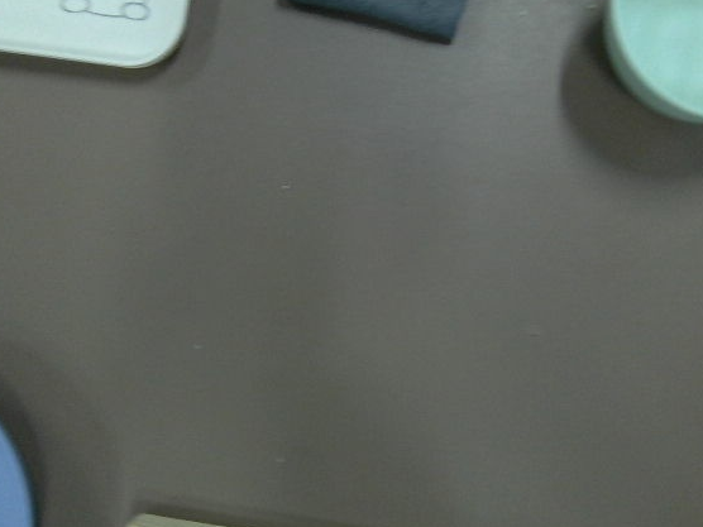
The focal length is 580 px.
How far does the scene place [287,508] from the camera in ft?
1.237

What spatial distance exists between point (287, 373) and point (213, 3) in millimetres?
252

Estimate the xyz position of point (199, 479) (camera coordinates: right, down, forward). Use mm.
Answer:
(-97, 138, 380)

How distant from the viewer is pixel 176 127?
389 mm

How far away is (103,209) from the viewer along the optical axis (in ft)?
1.277

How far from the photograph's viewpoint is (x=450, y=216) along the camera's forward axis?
37.9cm

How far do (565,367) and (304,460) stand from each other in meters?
0.178

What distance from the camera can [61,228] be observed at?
0.390 metres

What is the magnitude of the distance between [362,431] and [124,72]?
0.284 metres

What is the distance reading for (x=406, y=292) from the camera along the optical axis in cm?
37.9

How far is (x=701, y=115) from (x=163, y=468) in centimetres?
38.7

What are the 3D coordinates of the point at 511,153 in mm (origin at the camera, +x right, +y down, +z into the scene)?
(105, -72, 379)

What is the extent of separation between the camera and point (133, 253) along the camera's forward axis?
0.387m

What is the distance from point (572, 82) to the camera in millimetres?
379

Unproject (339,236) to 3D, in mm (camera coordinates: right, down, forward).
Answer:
(-8, -17, 382)

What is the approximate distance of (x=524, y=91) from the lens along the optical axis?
1.248ft

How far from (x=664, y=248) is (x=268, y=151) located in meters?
0.266

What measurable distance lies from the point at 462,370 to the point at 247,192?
18.2cm
